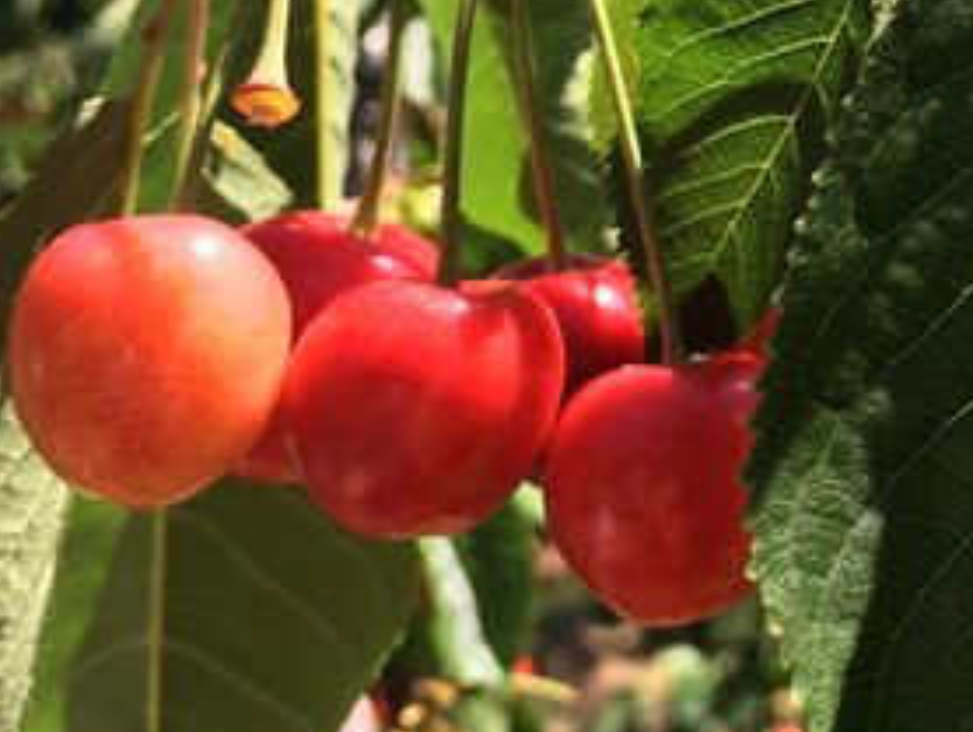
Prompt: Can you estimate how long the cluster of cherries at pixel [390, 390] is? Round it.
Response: I'd say 2 inches.

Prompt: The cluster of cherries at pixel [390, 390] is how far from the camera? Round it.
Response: 10 inches, roughly.

